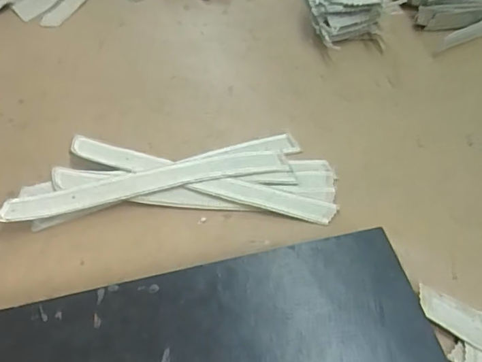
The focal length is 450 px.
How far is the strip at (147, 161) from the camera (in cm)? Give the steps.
Opposite edges: (74, 137), (337, 206)
True size ≈ 18.6 cm
Size in pixels = sqrt((337 - 74)^2 + (206 - 137)^2) = 272 px
Depth = focal length * true size / size in pixels = 450 * 18.6 / 272 = 30.8 cm
